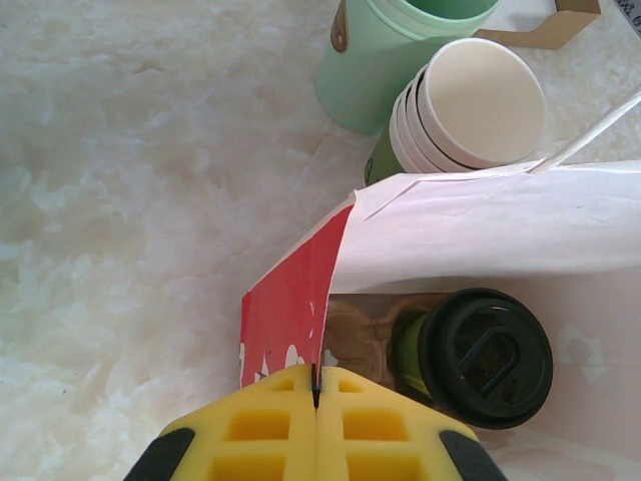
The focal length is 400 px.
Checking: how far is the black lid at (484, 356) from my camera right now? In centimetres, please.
24.4 centimetres
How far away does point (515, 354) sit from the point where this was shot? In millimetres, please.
245 millimetres
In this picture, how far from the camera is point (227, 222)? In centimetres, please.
35.5 centimetres
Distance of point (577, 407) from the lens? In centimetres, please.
24.5 centimetres
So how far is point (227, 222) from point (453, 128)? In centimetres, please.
20.5 centimetres
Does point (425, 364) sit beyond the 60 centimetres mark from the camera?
no
